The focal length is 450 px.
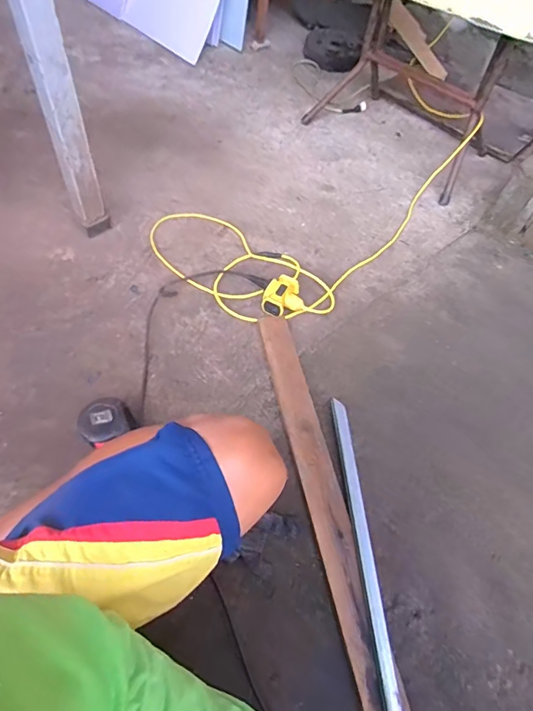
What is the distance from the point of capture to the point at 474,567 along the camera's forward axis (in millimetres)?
709

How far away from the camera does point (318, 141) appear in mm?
1316

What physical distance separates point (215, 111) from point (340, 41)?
0.561 m

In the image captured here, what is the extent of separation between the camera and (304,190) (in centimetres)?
120.1

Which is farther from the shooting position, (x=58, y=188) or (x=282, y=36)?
(x=282, y=36)

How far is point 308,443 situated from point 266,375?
16.0 centimetres

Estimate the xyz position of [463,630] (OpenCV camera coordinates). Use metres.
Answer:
(0.290, 0.403, 0.654)

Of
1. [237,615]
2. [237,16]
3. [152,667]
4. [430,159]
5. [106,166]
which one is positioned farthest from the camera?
[237,16]

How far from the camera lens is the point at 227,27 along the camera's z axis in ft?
4.958

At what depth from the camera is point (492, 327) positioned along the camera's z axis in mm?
954

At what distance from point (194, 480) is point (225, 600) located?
32.9cm

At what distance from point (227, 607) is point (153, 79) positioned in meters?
1.510

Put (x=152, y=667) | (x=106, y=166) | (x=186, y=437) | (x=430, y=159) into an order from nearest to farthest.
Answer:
(x=152, y=667)
(x=186, y=437)
(x=106, y=166)
(x=430, y=159)

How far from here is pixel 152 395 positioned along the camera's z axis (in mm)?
827

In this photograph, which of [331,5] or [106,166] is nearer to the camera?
[106,166]

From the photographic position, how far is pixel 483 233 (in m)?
1.155

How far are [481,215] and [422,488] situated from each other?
2.599 feet

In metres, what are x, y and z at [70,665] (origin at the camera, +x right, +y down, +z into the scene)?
(-0.117, 0.186, 0.267)

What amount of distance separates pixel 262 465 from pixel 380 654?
0.375 meters

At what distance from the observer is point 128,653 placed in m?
0.326

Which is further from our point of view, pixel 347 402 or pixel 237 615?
pixel 347 402

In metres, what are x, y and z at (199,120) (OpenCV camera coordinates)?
(-0.201, -0.706, 1.338)

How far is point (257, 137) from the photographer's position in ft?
4.332
